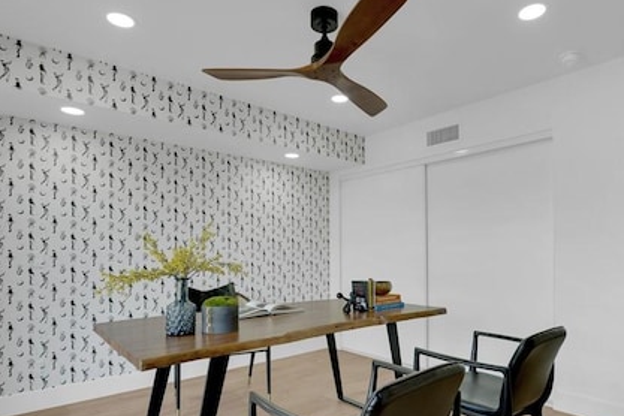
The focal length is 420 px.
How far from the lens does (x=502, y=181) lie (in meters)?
3.42

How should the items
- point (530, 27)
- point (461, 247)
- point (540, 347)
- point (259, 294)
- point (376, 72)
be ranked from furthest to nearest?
point (259, 294), point (461, 247), point (376, 72), point (530, 27), point (540, 347)

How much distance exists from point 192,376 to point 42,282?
1.46 meters

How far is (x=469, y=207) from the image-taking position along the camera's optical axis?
3.65 m

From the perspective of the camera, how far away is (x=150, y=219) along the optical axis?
3737 millimetres

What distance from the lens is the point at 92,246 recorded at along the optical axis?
3454mm

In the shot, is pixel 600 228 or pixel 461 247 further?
pixel 461 247

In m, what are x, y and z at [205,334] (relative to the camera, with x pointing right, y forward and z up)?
(-0.48, 1.91, -0.59)

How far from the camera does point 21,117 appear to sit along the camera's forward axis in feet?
10.8

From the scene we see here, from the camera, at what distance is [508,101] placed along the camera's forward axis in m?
3.34

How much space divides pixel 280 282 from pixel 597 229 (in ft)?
9.91

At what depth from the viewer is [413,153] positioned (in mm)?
4119

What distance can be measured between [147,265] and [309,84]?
2.01 meters

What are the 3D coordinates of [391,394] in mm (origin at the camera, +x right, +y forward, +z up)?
(209, 1021, -486)

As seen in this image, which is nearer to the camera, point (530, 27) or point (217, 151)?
point (530, 27)

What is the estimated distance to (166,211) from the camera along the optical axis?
384 cm

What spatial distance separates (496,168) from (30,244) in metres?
3.68

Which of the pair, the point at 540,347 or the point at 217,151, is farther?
the point at 217,151

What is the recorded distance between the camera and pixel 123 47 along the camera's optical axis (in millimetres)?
2845

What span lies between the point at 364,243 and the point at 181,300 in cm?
294

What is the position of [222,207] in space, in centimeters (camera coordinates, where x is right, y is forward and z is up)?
(-85, 419, -1)

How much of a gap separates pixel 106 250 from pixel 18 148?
0.92m

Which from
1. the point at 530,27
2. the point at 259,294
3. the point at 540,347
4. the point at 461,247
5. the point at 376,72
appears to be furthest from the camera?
the point at 259,294
